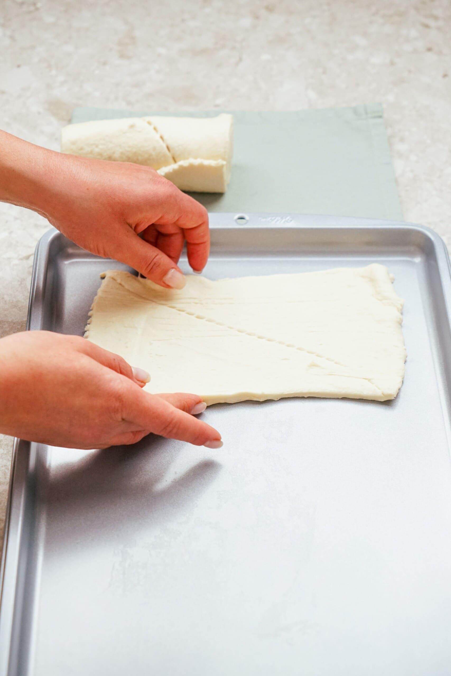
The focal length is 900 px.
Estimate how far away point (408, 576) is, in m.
0.542
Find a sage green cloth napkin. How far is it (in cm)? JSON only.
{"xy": [301, 160], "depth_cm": 70.2}
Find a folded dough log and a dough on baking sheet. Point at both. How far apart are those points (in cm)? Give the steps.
Folded dough log: at (161, 146), depth ≈ 64.8 cm
Dough on baking sheet: at (258, 334), depth ≈ 60.4 cm
Offset across the image ≈ 15.2 cm
Depth offset = 64.8 - 60.4 = 4.4 cm
Total distance = sqrt(offset across the image^2 + depth offset^2) = sqrt(15.2^2 + 4.4^2) = 15.8 cm
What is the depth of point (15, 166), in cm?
57.4
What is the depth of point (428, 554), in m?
0.547
